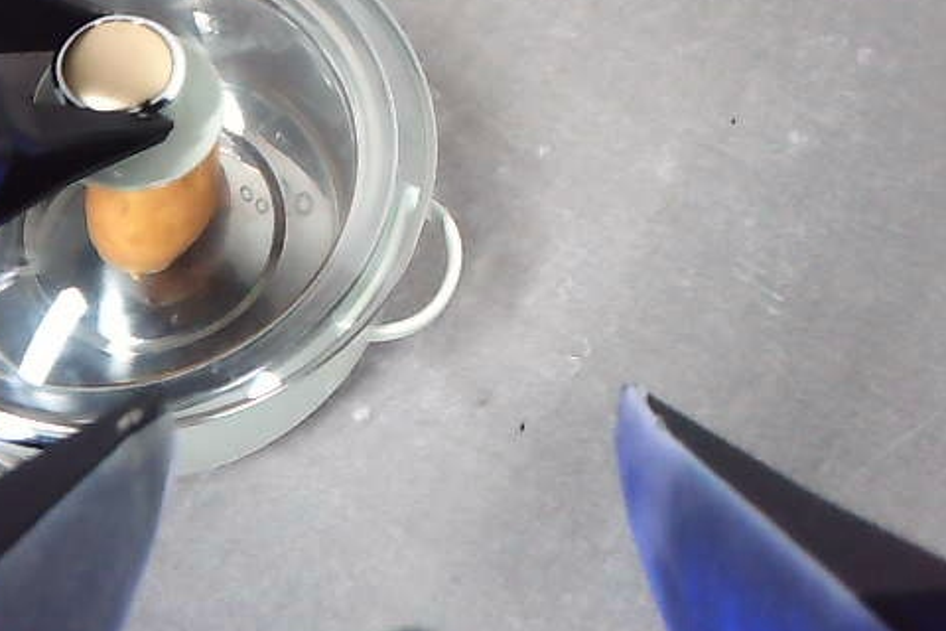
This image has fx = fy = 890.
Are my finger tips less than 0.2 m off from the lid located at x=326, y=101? No.
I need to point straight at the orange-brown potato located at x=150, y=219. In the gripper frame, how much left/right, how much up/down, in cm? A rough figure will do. Left 11 cm; down 6 cm.
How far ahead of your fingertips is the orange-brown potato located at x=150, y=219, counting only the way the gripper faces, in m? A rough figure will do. 0.26 m.
